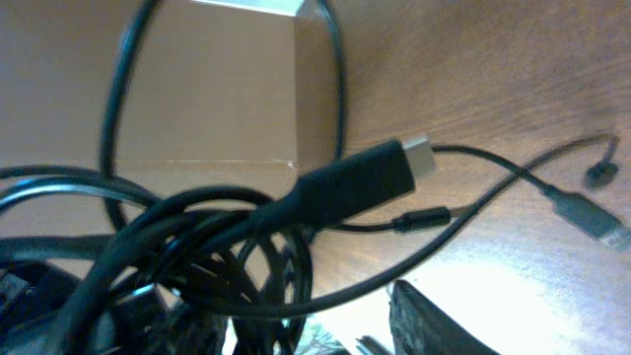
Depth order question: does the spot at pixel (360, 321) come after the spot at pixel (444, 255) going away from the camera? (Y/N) Y
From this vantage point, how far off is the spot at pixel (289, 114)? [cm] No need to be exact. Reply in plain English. The distance from the camera to the spot at pixel (289, 114) is 86 cm.
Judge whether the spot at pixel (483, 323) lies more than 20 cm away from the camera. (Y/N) Y
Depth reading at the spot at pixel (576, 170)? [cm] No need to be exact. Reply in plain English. The spot at pixel (576, 170) appears at a camera distance of 25 cm.
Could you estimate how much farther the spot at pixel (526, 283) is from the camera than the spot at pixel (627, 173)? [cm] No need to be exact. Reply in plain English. The spot at pixel (526, 283) sits deeper in the scene than the spot at pixel (627, 173), by 7 cm.
